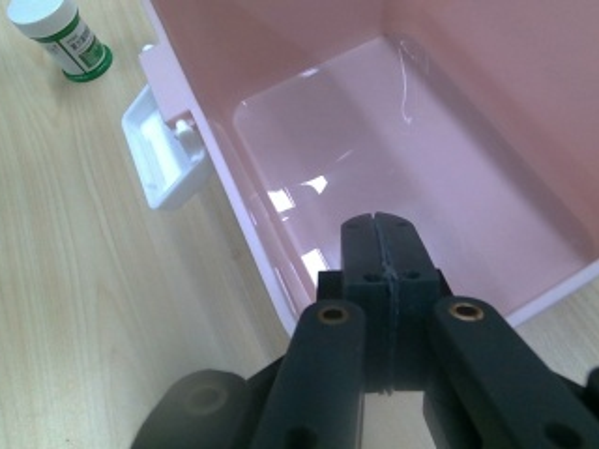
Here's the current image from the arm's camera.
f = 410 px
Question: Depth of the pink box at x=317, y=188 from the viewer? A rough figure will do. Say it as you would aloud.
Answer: Two hundred forty-six millimetres

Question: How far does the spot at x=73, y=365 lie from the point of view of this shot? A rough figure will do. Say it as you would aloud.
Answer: Two hundred thirty-two millimetres

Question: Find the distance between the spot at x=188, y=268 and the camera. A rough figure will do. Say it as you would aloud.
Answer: Two hundred forty-four millimetres

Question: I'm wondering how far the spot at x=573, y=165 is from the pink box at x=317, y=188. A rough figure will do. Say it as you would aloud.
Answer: One hundred forty-three millimetres

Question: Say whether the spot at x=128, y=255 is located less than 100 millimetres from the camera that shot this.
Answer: No

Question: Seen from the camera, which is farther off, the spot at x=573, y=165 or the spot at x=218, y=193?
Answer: The spot at x=218, y=193

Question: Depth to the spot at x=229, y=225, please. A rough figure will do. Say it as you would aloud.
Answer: Two hundred fifty-one millimetres

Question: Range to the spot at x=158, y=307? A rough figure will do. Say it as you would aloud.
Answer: Two hundred thirty-seven millimetres

